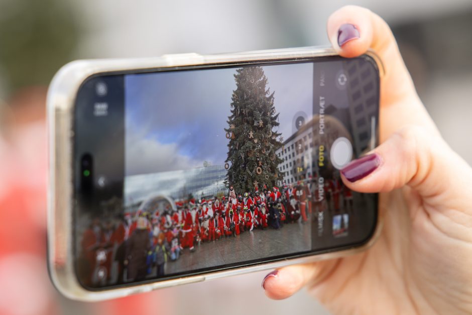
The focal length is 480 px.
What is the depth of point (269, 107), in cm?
18.9
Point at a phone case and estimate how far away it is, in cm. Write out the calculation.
Location: (65, 165)
Edges: (49, 212), (373, 51)
Size in the image = √((373 - 49)² + (212 - 51)²) = 362 px
True size ≈ 12.6 cm
Distance from the camera = focal length · true size / size in the image = 480 · 12.6 / 362 = 16.7 cm
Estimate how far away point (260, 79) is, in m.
0.19
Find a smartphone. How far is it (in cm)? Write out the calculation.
Location: (206, 165)
Edges: (50, 200), (376, 130)
Size in the image = √((376 - 50)² + (200 - 130)²) = 333 px
True size ≈ 12.6 cm
Distance from the camera = focal length · true size / size in the image = 480 · 12.6 / 333 = 18.2 cm
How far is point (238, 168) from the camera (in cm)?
18.5
